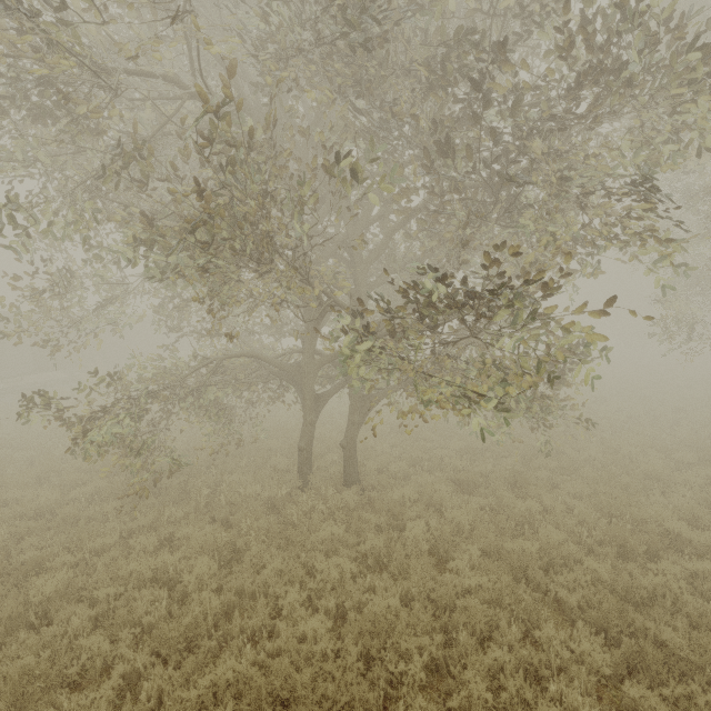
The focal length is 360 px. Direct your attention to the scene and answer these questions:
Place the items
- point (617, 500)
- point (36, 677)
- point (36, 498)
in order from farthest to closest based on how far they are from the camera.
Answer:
point (36, 498), point (617, 500), point (36, 677)

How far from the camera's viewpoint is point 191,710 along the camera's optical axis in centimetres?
429

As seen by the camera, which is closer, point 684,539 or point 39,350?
point 684,539

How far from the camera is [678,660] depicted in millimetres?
5023

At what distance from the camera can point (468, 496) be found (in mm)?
9305

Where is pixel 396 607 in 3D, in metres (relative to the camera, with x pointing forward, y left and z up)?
(5.88, -0.67, -4.16)

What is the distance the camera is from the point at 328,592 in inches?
246

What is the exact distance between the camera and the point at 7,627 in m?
5.55

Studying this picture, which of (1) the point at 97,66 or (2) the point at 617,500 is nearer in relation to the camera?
(1) the point at 97,66

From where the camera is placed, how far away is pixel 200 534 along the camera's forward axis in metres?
7.61

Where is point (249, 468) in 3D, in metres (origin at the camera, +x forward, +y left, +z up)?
(11.14, 3.32, -3.53)

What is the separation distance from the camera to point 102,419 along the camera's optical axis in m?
8.27

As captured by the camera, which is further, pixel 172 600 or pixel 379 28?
pixel 172 600

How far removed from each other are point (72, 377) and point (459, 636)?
106 ft

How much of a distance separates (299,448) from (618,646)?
715 cm

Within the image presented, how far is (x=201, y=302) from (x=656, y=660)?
846 cm

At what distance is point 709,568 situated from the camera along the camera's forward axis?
6.11 m

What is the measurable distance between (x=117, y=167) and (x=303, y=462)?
300 inches

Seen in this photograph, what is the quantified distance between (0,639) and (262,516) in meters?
4.42

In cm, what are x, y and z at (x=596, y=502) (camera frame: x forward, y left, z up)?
(872, -590, -361)

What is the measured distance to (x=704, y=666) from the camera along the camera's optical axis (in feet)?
15.7

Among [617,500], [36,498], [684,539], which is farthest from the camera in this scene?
[36,498]

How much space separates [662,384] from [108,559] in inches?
1143
